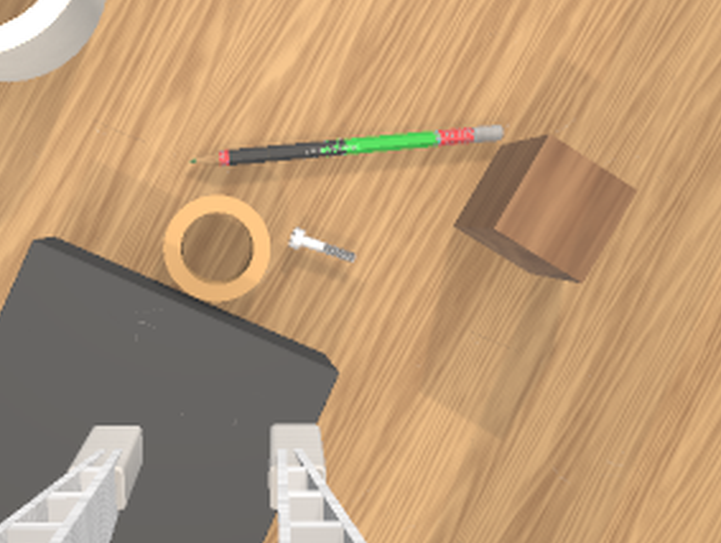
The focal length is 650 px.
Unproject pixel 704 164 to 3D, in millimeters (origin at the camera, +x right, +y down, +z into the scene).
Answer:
(168, -54, 352)

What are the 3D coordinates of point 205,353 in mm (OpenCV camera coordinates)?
(-65, 33, 264)

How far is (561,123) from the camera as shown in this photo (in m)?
0.333

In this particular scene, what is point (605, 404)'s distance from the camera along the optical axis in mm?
352

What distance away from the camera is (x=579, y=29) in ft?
1.085

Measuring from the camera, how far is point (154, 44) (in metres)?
0.283

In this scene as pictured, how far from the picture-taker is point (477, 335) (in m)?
0.333

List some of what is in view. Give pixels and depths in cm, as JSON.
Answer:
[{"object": "box", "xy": [121, 370], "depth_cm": 25.6}, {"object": "cube", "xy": [546, 207], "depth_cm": 28.5}, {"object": "bolt", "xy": [319, 246], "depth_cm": 30.3}, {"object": "pencil", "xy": [352, 146], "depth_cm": 30.2}]

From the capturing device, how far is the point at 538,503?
13.71 inches

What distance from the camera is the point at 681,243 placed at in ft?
1.159

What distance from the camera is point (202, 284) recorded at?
28.0 centimetres
